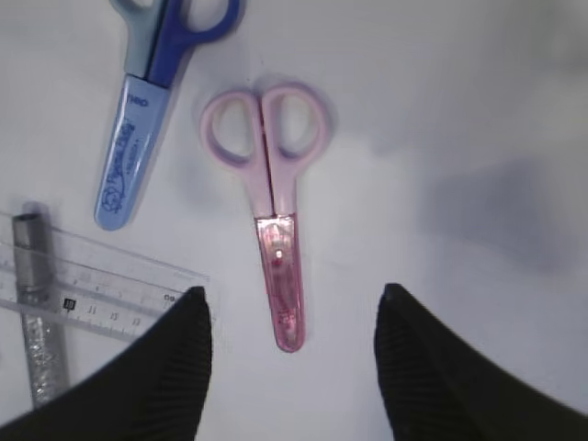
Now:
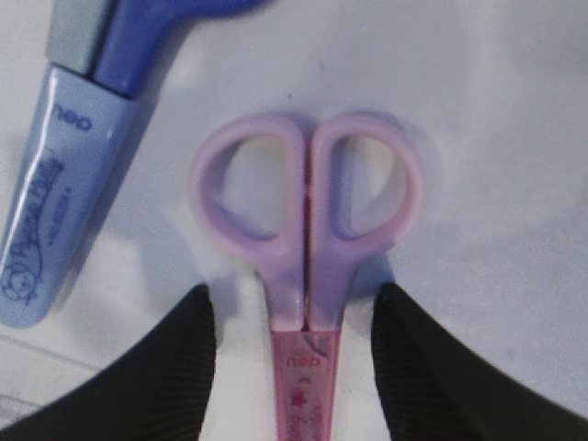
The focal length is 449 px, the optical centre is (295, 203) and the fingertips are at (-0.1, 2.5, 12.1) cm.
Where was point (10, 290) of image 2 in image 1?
[106, 205]
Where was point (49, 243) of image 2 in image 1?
[127, 173]
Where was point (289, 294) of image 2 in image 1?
[262, 193]
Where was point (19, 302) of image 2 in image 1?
[111, 212]
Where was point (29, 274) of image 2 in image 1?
[117, 193]
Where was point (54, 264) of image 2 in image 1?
[131, 185]
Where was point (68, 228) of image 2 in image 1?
[137, 162]
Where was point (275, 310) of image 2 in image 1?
[254, 205]
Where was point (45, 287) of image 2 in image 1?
[126, 200]
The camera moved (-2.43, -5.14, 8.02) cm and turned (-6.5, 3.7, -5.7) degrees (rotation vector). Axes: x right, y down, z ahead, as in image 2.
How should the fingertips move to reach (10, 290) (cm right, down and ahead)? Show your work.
In image 1: (106, 205)
Lens distortion: small
With the camera's turn undone = (106, 205) rotated by (6.5, -3.7, 5.7) degrees = (72, 132)
Parallax in y = 132 - 290 = -158 px
Pixels from centre = 132 - 203 = -71 px
Depth = (focal length × move down - pixels from centre × move ahead) / parallax = (449 × (-5.14) - (-71) × 8.02) / (-158) = (-2307.86 - (-569.42)) / (-158) = -1738.44 / (-158) = 11.0 cm
Right of the camera = (x - centre x) × depth / focal length = (10 - 295) × 11.0 / 449 = -7.0 cm
Down from the camera = (y - centre y) × depth / focal length = (290 - 203) × 11.0 / 449 = 2.1 cm
Offset = (right, down, depth) - fingertips = (-7.0, 2.1, 11.0) - (-0.1, 2.5, 12.1) = (-6.9, -0.4, -1.1) cm
Would the fingertips close on that exact spot? no
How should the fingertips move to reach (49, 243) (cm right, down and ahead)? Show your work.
In image 1: (127, 173)
Lens distortion: small
With the camera's turn undone = (127, 173) rotated by (6.5, -3.7, 5.7) degrees = (97, 101)
Parallax in y = 101 - 243 = -142 px
Pixels from centre = 101 - 203 = -102 px
Depth = (focal length × move down - pixels from centre × move ahead) / parallax = (449 × (-5.14) - (-102) × 8.02) / (-142) = (-2307.86 - (-818.04)) / (-142) = -1489.82 / (-142) = 10.5 cm
Right of the camera = (x - centre x) × depth / focal length = (49 - 295) × 10.5 / 449 = -5.8 cm
Down from the camera = (y - centre y) × depth / focal length = (243 - 203) × 10.5 / 449 = 0.9 cm
Offset = (right, down, depth) - fingertips = (-5.8, 0.9, 10.5) - (-0.1, 2.5, 12.1) = (-5.7, -1.6, -1.6) cm
Would the fingertips close on that exact spot? no
